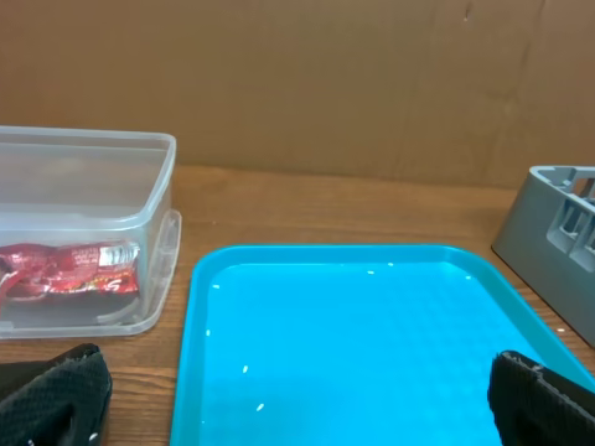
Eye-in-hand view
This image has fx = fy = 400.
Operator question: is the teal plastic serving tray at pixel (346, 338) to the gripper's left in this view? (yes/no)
No.
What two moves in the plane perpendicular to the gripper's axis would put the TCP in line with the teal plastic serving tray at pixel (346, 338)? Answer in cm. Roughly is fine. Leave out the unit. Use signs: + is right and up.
[4, -16]
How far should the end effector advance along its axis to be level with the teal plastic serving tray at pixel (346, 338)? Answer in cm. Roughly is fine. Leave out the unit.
18
